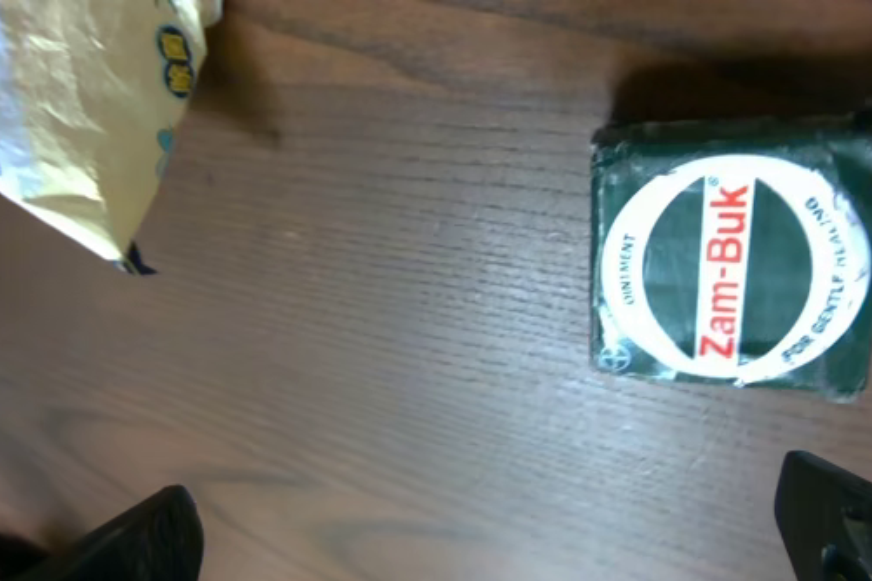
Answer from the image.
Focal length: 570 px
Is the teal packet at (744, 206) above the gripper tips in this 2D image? yes
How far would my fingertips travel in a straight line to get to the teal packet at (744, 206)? 8.6cm
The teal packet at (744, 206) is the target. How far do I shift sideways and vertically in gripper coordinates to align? right 5.9cm / up 4.1cm
